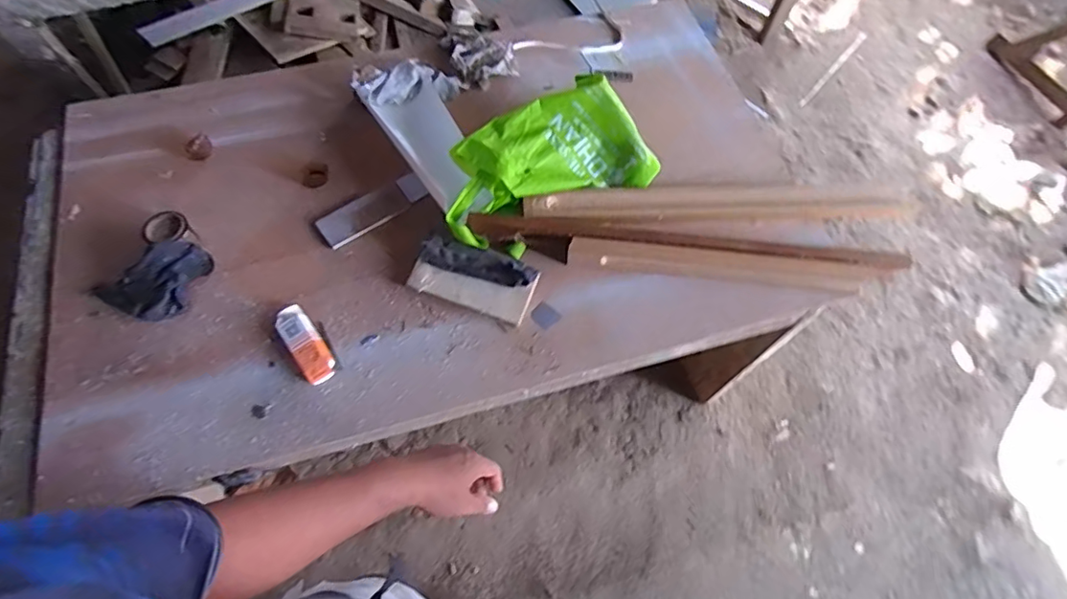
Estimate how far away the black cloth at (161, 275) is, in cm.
95.4
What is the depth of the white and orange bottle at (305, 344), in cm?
91.1
